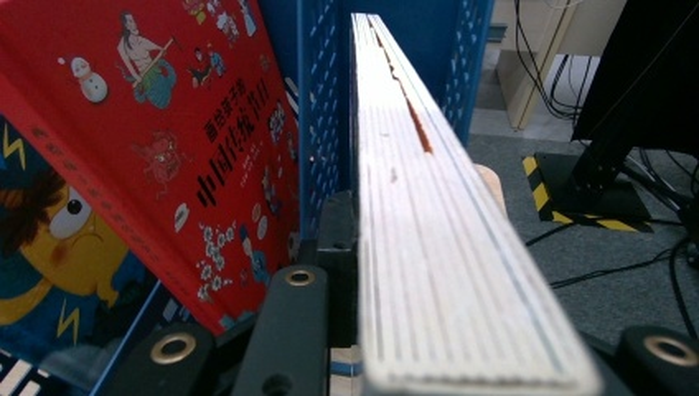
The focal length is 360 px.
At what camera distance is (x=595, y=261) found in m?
1.04

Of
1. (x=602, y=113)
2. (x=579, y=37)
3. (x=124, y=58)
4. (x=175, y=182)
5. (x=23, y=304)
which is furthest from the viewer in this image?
(x=579, y=37)

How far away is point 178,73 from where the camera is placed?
15.0 cm

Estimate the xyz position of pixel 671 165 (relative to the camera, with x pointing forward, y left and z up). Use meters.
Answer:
(1.339, -1.220, 0.121)

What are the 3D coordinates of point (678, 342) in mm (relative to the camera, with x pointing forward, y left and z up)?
(62, -57, -25)

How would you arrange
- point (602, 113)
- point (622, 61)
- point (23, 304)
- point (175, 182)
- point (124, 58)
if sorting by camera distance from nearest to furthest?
point (124, 58) < point (175, 182) < point (23, 304) < point (622, 61) < point (602, 113)

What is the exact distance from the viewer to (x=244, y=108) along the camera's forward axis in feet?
0.68

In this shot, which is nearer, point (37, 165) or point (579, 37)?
point (37, 165)

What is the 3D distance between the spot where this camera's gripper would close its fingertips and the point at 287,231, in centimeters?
15.8

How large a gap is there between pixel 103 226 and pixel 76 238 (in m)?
0.02

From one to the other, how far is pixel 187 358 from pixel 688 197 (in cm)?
161.5

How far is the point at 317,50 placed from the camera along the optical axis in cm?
19.8

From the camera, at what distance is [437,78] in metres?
0.27

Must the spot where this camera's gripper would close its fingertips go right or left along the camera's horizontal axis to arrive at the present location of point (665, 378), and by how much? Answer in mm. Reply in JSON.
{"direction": "right", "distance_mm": 41}

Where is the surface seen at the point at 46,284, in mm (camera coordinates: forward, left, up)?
(191, 162, -47)

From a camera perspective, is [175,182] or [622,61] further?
[622,61]

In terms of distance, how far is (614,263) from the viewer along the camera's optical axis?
1.03 m

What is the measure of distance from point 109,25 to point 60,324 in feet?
0.56

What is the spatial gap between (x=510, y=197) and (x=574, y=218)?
20.2 cm

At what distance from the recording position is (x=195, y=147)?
0.520 feet

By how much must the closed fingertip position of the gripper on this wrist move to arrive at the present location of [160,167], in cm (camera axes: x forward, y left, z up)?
(2.4, 8.1, 1.8)

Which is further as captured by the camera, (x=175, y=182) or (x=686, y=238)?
(x=686, y=238)

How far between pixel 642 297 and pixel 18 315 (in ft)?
4.12

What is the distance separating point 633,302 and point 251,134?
1.15 m

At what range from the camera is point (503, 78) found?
169.2 centimetres

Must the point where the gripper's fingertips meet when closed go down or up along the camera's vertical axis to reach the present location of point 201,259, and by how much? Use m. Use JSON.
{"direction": "down", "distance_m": 0.021}

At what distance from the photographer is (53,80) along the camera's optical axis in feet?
0.32
